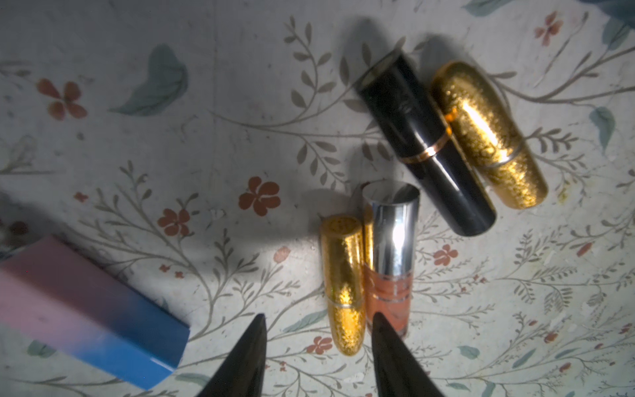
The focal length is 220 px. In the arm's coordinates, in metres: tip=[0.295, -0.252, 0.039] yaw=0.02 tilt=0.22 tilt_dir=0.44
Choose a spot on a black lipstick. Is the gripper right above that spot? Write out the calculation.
Black lipstick: pixel (426, 147)
Where the gripper would land: (309, 286)
Offset right in the picture ≈ 0.038 m
Offset up in the picture ≈ 0.068 m
Picture right, in the arm's axes = (cos(yaw), sin(yaw)) = (cos(0.02), sin(0.02)) = (1.000, 0.020)
Picture up, in the arm's axes = (-sin(yaw), cos(yaw)) = (-0.020, 1.000)
Move = offset right × picture right + offset up × picture up = 0.038 × (1.000, 0.020) + 0.068 × (-0.020, 1.000) = (0.037, 0.069) m
New position = tip + move = (0.295, -0.252) + (0.037, 0.069) = (0.332, -0.183) m
Distance to move = √(0.037² + 0.069²) = 0.078 m
Lined up (within 0.02 m)? 0.078 ≥ 0.02, so no
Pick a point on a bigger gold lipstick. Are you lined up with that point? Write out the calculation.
Bigger gold lipstick: pixel (487, 134)
Where the gripper would land: (309, 286)
Offset right in the picture ≈ 0.063 m
Offset up in the picture ≈ 0.072 m
Picture right, in the arm's axes = (cos(yaw), sin(yaw)) = (cos(0.02), sin(0.02)) = (1.000, 0.020)
Picture up, in the arm's axes = (-sin(yaw), cos(yaw)) = (-0.020, 1.000)
Move = offset right × picture right + offset up × picture up = 0.063 × (1.000, 0.020) + 0.072 × (-0.020, 1.000) = (0.062, 0.073) m
New position = tip + move = (0.295, -0.252) + (0.062, 0.073) = (0.357, -0.179) m
Distance to move = √(0.062² + 0.073²) = 0.096 m
Lined up (within 0.02 m)? 0.096 ≥ 0.02, so no
